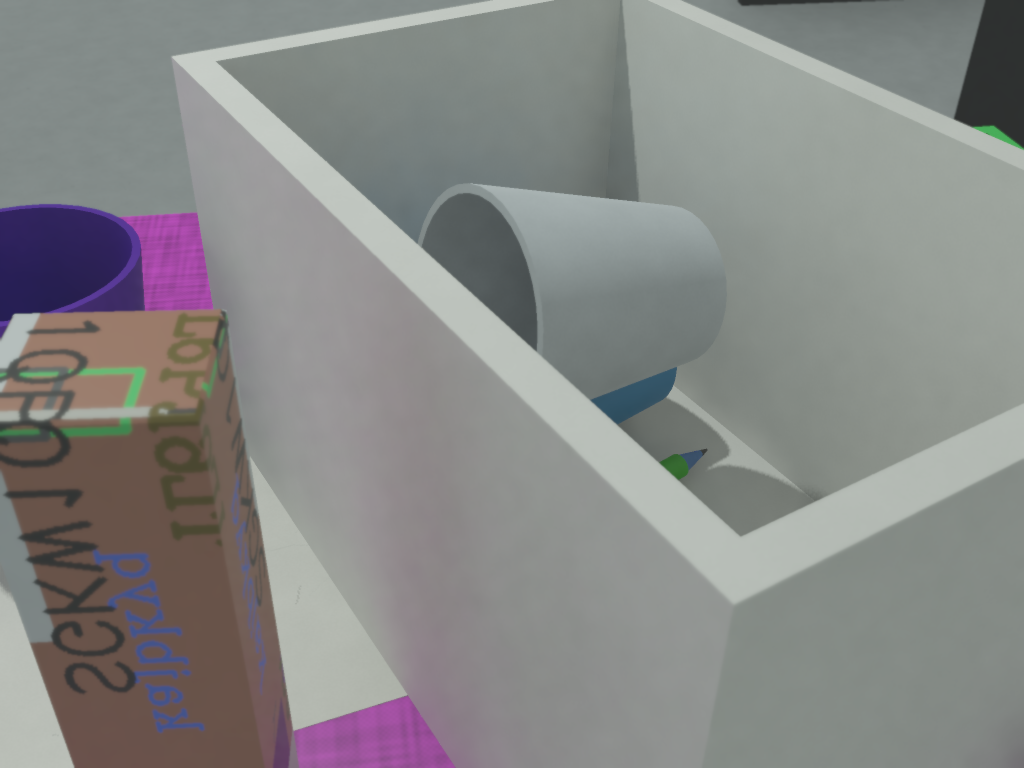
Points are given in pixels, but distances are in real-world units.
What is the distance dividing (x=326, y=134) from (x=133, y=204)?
206.4cm

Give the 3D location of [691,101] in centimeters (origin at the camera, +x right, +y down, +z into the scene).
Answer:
(7.3, -11.4, 44.9)

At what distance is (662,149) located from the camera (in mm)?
475

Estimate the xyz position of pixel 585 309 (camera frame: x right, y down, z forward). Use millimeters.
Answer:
(23, -23, 340)

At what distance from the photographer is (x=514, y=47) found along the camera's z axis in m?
0.453

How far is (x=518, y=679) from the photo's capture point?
0.286 meters

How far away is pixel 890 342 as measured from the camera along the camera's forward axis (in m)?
0.396

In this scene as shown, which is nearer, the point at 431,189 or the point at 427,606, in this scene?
the point at 427,606

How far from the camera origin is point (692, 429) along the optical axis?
0.496 m

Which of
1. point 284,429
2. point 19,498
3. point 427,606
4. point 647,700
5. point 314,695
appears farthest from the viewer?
point 284,429

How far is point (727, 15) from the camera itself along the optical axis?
11.179 ft

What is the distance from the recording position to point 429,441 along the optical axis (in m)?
0.289

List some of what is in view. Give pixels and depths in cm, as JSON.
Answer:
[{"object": "cup", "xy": [586, 276], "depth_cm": 34.1}]

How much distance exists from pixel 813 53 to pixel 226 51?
3027 mm

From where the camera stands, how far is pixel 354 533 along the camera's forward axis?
37.6cm

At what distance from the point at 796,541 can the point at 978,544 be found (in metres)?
0.055

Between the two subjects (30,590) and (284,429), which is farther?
(284,429)

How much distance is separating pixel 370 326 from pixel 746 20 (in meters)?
3.344
